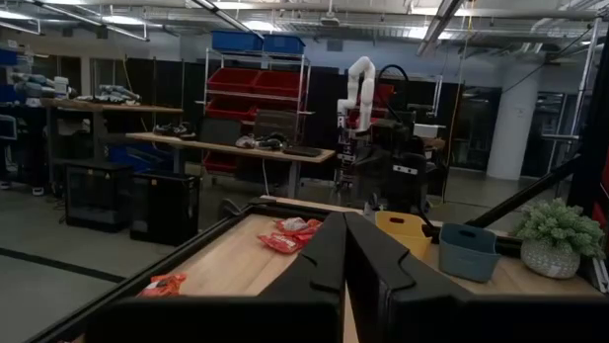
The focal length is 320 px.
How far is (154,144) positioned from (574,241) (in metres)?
3.425

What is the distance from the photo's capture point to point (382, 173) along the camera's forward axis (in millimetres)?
594

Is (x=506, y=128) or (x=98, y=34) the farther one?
(x=98, y=34)

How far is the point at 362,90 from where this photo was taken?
2.561 meters

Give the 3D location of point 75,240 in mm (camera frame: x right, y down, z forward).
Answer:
(-1717, 518, 2402)

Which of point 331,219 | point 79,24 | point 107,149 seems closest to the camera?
point 331,219

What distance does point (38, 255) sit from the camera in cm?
214.5

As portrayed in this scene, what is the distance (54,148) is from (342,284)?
4.057 meters

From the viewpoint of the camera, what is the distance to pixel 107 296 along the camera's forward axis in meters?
0.406

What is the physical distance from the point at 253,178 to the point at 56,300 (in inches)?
66.75

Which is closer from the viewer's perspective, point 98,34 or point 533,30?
point 533,30

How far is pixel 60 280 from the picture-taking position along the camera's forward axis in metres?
1.886

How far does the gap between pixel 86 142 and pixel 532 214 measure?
395.0 centimetres

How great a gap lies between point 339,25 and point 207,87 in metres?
1.906

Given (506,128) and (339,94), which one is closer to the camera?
(339,94)

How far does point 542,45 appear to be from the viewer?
13.522ft

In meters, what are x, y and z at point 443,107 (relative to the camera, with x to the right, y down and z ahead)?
(1.716, -0.791, 3.895)

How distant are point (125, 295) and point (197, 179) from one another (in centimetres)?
221.5

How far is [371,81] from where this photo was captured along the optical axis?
99.95 inches

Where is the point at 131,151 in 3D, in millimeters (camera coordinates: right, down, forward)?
(-1711, -196, 3180)

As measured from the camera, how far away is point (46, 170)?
332.4 centimetres

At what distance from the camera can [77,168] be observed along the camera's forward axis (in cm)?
258.8

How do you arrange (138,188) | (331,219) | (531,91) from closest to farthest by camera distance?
1. (331,219)
2. (138,188)
3. (531,91)
